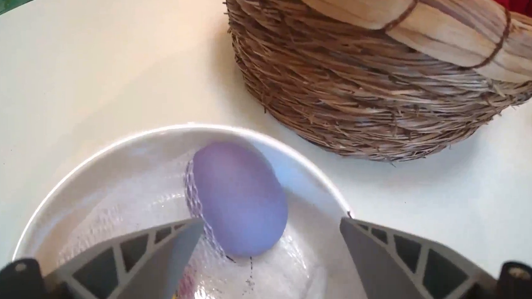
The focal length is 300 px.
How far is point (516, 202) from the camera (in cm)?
21.5
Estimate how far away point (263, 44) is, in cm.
16.1
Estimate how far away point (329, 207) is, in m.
0.13
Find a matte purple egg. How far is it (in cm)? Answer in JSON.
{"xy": [240, 193], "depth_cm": 12.4}
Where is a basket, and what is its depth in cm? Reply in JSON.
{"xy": [374, 54], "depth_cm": 12.7}
